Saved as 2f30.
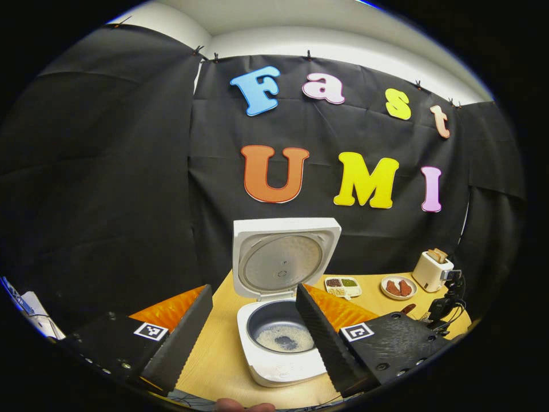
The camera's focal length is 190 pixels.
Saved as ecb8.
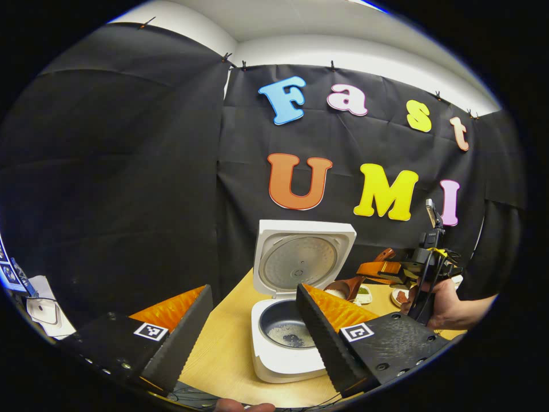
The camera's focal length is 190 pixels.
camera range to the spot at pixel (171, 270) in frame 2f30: 70.9cm
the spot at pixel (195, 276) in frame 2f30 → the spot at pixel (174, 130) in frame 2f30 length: 84.3cm
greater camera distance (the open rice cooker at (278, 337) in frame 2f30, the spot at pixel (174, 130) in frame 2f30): the spot at pixel (174, 130) in frame 2f30
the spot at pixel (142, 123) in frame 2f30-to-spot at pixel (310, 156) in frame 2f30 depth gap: 30.4cm
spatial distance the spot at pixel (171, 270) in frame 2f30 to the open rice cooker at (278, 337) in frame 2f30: 61.3cm
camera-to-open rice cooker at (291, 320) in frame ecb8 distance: 42.6cm
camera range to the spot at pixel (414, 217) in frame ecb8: 74.5cm
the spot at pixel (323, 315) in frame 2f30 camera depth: 9.3cm
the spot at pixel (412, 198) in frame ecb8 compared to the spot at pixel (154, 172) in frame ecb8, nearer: the spot at pixel (154, 172) in frame ecb8
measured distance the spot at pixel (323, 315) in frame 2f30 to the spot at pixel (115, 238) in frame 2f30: 69.4cm
